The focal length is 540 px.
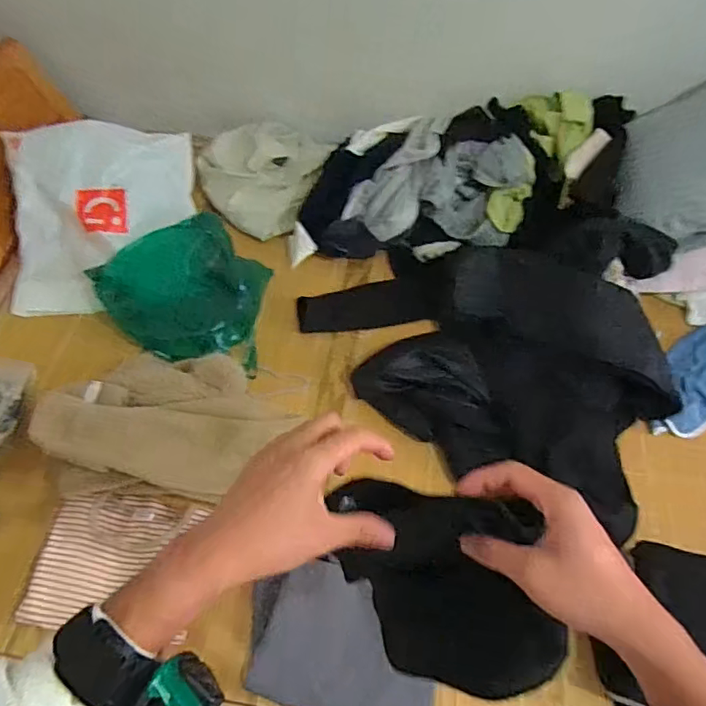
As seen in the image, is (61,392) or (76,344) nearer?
(61,392)

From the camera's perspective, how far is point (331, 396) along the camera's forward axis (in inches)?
46.86

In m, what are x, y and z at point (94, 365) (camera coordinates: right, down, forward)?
(-0.653, 0.032, 1.376)

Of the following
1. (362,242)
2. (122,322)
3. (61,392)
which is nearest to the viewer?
(61,392)

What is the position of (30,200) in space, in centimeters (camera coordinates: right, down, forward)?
(-77.8, -36.9, 131.6)

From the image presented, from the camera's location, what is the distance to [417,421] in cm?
115.3

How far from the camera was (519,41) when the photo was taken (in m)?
1.56

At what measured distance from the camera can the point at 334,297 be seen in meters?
1.37

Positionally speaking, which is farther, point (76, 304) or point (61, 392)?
point (76, 304)

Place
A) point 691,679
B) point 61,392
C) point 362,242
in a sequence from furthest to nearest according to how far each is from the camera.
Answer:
1. point 362,242
2. point 61,392
3. point 691,679

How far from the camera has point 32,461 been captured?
1.09 meters

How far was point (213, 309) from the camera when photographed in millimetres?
1257

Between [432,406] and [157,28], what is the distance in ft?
4.37

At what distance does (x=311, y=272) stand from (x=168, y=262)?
344 mm

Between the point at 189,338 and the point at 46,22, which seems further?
the point at 46,22

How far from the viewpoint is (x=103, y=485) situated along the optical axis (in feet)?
3.38

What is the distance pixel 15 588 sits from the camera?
1.02 metres

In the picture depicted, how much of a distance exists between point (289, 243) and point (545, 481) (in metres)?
1.11

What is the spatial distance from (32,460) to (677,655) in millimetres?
1137

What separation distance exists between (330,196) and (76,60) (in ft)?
2.81

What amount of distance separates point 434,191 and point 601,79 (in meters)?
0.66

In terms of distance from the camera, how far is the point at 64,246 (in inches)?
52.67

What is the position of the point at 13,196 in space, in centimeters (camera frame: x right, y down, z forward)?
(-83.5, -38.5, 134.0)
